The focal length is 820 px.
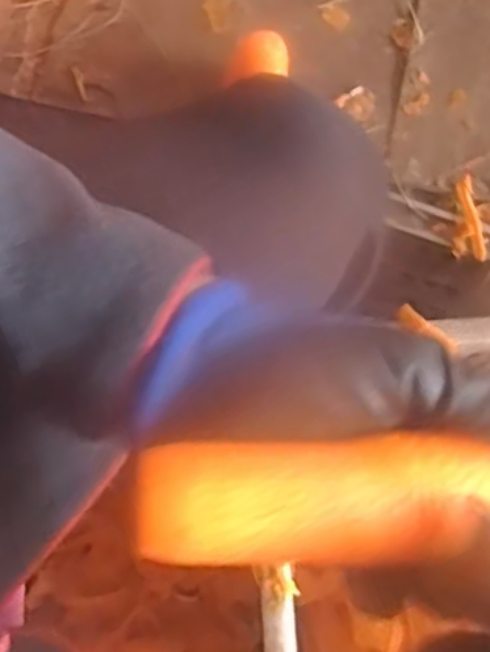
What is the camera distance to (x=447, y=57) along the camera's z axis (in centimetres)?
53.5

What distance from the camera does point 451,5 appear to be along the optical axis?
1.774 feet

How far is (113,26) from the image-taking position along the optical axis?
55.0 cm

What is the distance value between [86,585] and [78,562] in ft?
0.066

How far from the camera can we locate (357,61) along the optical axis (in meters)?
0.539

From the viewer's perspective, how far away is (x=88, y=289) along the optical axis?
27.9cm

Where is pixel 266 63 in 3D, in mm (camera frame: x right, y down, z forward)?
(13, -159, 484)

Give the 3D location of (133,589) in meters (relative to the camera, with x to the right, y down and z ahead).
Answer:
(-0.092, 0.220, 0.721)

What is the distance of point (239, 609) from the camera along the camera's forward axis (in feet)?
2.418

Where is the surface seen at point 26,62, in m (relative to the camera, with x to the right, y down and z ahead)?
(-0.146, -0.178, 0.550)

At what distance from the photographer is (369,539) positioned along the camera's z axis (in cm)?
26.6

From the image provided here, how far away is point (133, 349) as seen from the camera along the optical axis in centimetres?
27.9

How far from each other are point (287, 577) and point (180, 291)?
255 mm

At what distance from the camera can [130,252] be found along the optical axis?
287 mm

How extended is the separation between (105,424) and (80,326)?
0.119 feet
